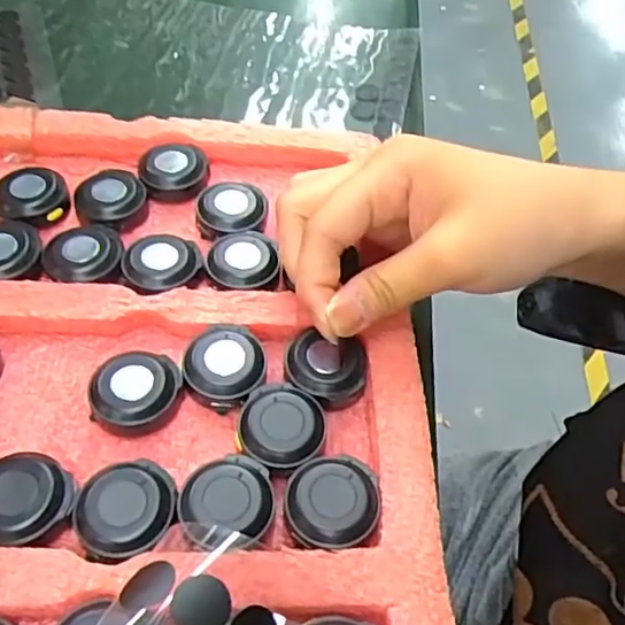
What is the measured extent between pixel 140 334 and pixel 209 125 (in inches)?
4.35

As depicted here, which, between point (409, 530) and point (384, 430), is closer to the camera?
point (409, 530)

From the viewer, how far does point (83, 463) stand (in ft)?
0.710

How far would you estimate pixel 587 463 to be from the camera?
23.8 cm

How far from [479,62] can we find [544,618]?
177.6 cm

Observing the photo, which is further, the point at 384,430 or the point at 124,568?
the point at 384,430

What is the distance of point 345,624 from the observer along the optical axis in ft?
0.599

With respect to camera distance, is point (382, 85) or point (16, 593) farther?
point (382, 85)

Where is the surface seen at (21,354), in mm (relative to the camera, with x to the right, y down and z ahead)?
(-105, 15, 239)

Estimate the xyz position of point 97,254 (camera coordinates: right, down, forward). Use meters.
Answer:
(-0.084, -0.023, 0.257)

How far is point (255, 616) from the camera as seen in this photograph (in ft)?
0.513

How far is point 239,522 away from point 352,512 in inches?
1.34

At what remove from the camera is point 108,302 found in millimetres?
242

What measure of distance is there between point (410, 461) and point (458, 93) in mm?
1650

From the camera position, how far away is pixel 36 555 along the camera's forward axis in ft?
0.616

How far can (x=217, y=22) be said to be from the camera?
404 mm

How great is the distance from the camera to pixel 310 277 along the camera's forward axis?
220mm

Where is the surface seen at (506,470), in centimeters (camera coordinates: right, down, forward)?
(12.6, 10.3, 43.1)

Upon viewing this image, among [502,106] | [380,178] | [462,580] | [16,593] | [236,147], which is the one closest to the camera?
[16,593]

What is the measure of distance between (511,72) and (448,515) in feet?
5.429

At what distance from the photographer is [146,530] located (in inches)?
7.63

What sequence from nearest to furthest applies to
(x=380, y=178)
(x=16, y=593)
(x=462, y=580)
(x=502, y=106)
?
1. (x=16, y=593)
2. (x=380, y=178)
3. (x=462, y=580)
4. (x=502, y=106)

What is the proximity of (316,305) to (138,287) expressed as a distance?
0.074 meters
